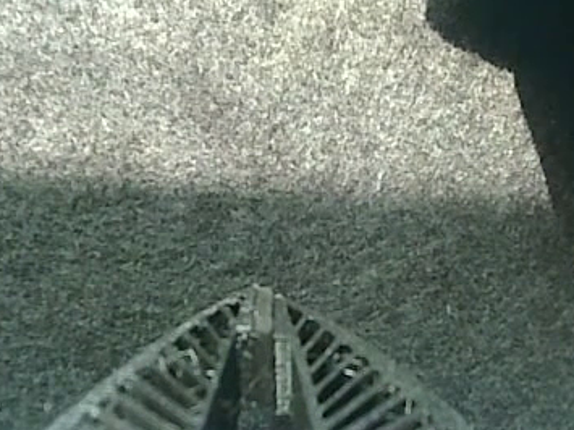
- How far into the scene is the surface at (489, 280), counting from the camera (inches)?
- 5.6in
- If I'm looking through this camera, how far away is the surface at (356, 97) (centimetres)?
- 14.7cm
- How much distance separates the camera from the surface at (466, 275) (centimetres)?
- 14.3cm
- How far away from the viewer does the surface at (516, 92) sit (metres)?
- 0.147m
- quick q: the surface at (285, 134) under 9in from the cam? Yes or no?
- Yes
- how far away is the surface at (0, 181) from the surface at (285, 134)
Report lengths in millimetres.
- 57mm
